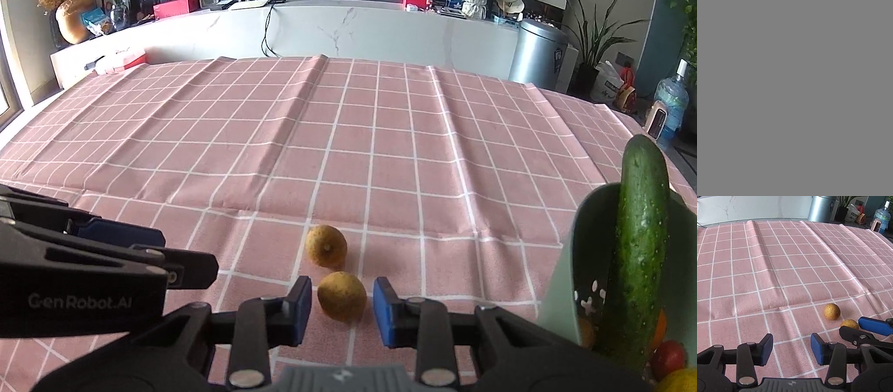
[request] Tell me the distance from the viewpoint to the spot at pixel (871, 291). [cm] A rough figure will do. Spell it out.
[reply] twenty-nine centimetres
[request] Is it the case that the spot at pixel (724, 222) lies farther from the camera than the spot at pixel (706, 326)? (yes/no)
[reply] yes
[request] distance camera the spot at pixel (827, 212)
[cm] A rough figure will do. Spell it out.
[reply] one hundred forty-three centimetres
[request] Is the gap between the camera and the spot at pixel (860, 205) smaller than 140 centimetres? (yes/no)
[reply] no
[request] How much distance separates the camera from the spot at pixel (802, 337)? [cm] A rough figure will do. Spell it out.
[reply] nineteen centimetres
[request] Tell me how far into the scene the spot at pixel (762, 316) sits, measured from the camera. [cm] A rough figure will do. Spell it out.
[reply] twenty centimetres
